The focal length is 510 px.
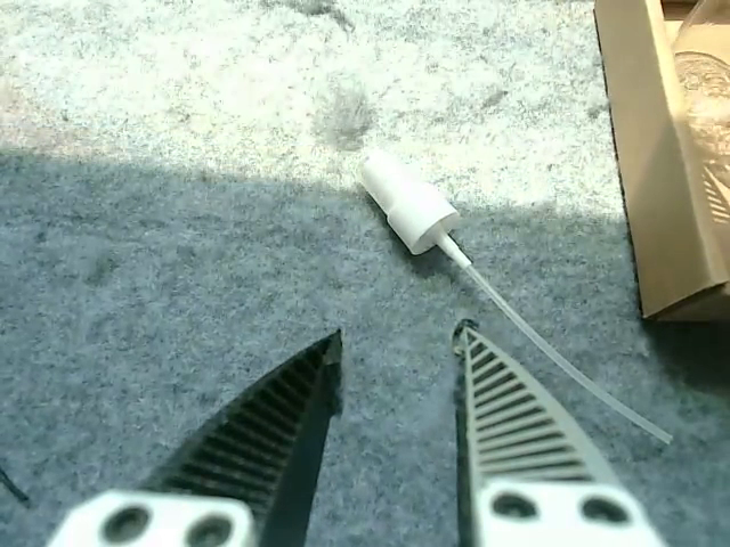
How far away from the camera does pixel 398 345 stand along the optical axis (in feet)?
0.62

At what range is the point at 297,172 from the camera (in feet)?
0.70

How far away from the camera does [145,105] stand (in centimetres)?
22.7

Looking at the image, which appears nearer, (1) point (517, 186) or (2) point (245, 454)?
(2) point (245, 454)

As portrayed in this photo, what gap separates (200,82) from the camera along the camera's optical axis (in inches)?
9.04

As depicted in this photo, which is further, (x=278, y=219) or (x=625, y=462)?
(x=278, y=219)

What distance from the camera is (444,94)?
0.731 feet

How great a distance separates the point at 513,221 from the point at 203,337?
127 millimetres

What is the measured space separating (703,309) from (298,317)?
138 millimetres

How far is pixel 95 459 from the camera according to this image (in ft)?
0.59

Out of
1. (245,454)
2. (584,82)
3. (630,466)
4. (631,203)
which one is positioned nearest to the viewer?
(245,454)

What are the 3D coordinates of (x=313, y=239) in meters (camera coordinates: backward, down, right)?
(-0.203, -0.013, -0.020)

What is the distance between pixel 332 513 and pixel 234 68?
188 mm

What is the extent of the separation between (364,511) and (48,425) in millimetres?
116

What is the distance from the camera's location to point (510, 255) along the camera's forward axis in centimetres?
19.8

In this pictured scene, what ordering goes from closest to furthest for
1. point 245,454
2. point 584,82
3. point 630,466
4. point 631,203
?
point 245,454 < point 630,466 < point 631,203 < point 584,82

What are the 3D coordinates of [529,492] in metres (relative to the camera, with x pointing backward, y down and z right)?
(-0.077, 0.033, 0.025)

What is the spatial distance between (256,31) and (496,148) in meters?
0.12

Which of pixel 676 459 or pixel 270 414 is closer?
pixel 270 414

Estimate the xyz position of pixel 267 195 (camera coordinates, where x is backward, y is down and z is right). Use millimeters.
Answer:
(-210, -32, -40)

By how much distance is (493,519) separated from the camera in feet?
0.24

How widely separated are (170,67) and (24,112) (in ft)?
0.22

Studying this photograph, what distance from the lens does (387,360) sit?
18.7 cm
